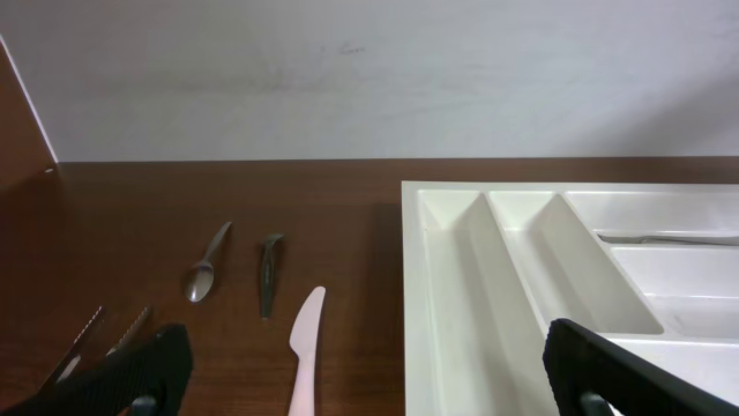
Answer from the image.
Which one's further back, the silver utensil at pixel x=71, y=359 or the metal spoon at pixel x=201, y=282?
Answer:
The metal spoon.
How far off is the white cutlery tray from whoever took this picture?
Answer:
36.8 cm.
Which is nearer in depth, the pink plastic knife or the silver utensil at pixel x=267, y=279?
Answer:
The pink plastic knife.
